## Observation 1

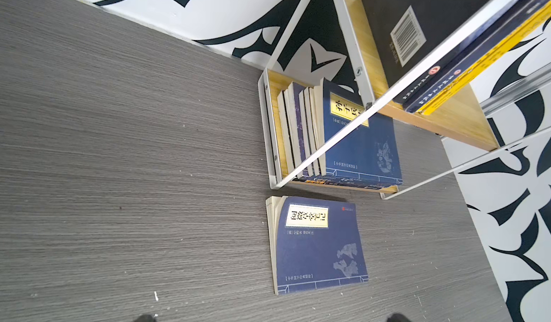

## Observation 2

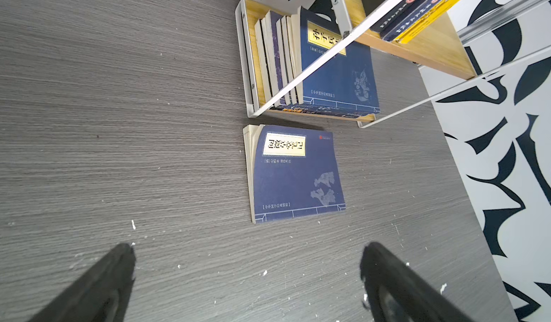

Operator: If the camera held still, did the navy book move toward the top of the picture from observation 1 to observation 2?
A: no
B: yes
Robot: B
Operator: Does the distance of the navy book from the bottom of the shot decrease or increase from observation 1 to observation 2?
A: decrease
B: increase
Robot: B
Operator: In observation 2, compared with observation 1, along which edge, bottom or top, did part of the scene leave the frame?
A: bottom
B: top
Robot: B
